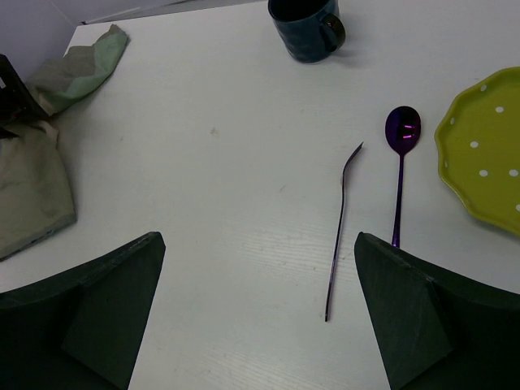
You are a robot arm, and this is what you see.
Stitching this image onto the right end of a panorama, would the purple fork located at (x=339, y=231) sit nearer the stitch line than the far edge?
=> no
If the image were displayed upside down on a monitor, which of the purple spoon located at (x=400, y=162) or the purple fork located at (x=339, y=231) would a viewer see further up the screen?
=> the purple fork
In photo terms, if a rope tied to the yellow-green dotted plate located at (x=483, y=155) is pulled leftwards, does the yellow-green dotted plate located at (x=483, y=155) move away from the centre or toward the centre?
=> toward the centre
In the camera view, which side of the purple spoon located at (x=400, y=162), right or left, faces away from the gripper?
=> right
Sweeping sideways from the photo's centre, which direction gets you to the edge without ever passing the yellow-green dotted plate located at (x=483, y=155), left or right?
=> left
